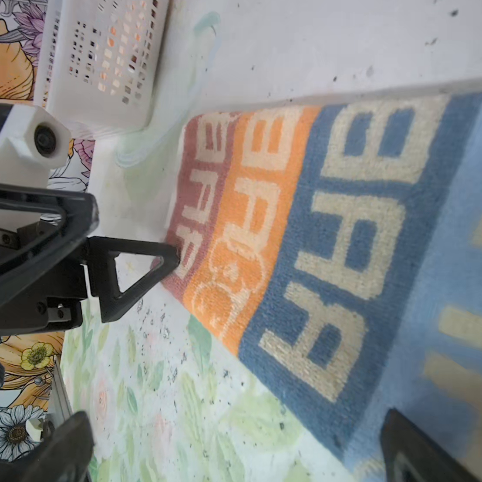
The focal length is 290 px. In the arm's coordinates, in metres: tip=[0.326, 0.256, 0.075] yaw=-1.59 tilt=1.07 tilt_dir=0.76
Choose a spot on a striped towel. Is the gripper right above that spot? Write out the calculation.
Striped towel: pixel (368, 254)
Going straight down, the gripper lands at: (315, 405)
Offset right in the picture ≈ 0.028 m
Offset up in the picture ≈ 0.056 m
Picture right, in the arm's axes = (cos(yaw), sin(yaw)) = (cos(-1.59), sin(-1.59)) = (-0.019, -1.000)
Picture up, in the arm's axes = (-sin(yaw), cos(yaw)) = (1.000, -0.019)
Move = offset right * picture right + offset up * picture up = 0.028 * (-0.019, -1.000) + 0.056 * (1.000, -0.019) = (0.055, -0.029) m
Target = tip + move = (0.326, 0.256) + (0.055, -0.029) = (0.381, 0.227) m
Distance to move = sqrt(0.055^2 + (-0.029)^2) = 0.062 m
Lined up (within 0.02 m)? 0.062 >= 0.02, so no
